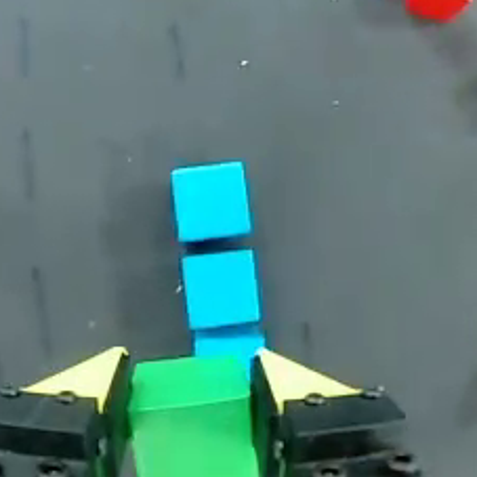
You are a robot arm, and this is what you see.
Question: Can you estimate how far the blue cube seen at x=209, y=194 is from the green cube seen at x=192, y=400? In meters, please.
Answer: 0.103

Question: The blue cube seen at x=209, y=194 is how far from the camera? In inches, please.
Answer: 7.3

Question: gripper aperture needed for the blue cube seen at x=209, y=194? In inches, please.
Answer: 1.2

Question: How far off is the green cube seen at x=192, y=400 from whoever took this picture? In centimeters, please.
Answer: 9.3

